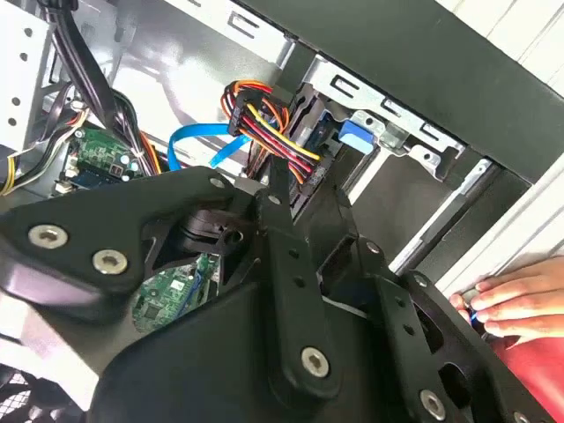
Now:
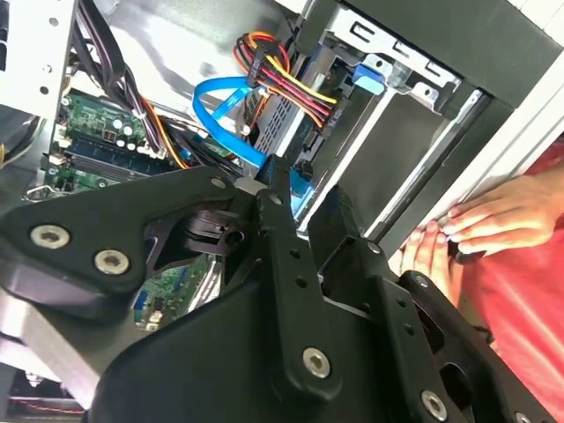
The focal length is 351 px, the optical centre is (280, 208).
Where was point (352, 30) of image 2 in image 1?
[333, 83]
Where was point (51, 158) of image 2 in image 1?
[58, 186]
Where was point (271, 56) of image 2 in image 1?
[253, 105]
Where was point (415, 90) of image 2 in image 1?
[413, 153]
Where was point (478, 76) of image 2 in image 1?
[485, 143]
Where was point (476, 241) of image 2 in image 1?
[506, 324]
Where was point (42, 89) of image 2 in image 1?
[11, 120]
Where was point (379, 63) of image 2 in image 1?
[369, 121]
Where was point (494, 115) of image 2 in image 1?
[506, 189]
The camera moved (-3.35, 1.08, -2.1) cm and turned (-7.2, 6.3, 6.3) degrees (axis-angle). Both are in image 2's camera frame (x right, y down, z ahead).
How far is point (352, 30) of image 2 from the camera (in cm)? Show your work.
Same point in image 1: (333, 83)
Lens distortion: small
Without the rotation = (333, 83) rotated by (7.2, -6.3, -6.3) degrees = (279, 29)
Disparity in x = 279 - 352 = -73 px
Pixels from centre = 279 - 280 = -1 px
Depth = (focal length · move right - pixels from centre · move ahead) / disparity = (351 · (-3.35) - (-1) · (-2.1)) / (-73) = (-1175.85 - 2.1) / (-73) = -1177.95 / (-73) = 16.1 cm
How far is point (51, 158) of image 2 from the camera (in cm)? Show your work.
Same point in image 1: (58, 186)
Lens distortion: small
Without the rotation = (58, 186) rotated by (7.2, -6.3, -6.3) degrees = (-7, 167)
Disparity in x = -7 - 51 = -58 px
Pixels from centre = -7 - 280 = -287 px
Depth = (focal length · move right - pixels from centre · move ahead) / disparity = (351 · (-3.35) - (-287) · (-2.1)) / (-58) = (-1175.85 - 602.7) / (-58) = -1778.55 / (-58) = 30.7 cm
